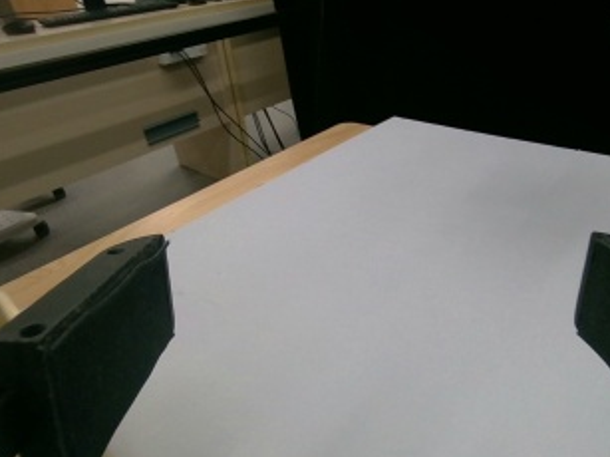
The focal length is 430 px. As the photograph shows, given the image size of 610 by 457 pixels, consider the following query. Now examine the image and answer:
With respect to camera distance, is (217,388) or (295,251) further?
(295,251)

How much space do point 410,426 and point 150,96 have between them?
4.701ft

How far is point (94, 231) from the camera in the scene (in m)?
1.718

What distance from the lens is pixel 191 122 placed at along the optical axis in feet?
5.188

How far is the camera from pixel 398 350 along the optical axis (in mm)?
289

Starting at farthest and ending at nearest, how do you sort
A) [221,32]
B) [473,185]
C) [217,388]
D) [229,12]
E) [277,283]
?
1. [229,12]
2. [221,32]
3. [473,185]
4. [277,283]
5. [217,388]

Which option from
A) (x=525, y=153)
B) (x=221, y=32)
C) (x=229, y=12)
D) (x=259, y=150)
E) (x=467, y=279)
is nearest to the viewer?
(x=467, y=279)

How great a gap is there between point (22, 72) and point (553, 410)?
110.3 centimetres

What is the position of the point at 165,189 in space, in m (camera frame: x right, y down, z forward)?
(-0.621, -0.175, 1.968)

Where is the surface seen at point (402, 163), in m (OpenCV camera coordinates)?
(0.122, -0.081, 0.532)

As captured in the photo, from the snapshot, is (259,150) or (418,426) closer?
(418,426)

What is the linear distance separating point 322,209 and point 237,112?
1.362m

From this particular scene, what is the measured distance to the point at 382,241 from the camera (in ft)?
1.305

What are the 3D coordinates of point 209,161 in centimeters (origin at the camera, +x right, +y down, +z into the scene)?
(-42.6, -30.1, 196.4)

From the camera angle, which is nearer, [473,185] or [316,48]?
[473,185]

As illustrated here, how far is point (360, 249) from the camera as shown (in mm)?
392

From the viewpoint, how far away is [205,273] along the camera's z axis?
0.392 meters

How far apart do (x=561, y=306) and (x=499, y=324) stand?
5.0 centimetres

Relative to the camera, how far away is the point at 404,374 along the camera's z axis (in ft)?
0.894

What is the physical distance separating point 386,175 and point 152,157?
2.040 meters

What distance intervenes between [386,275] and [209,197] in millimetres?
288

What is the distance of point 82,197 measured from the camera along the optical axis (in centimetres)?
199.0

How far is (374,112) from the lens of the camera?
1.617 m
